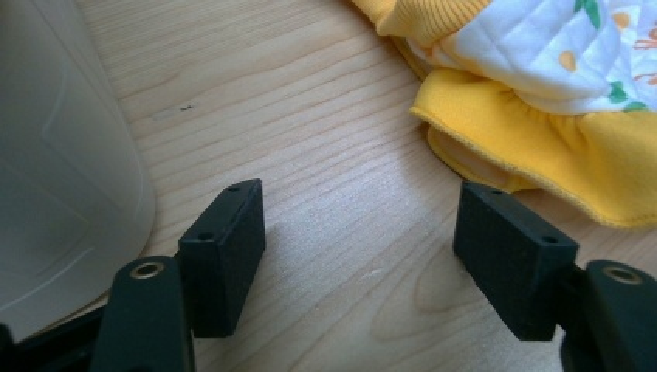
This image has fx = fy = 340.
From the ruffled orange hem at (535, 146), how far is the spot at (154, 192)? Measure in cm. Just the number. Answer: 12.7
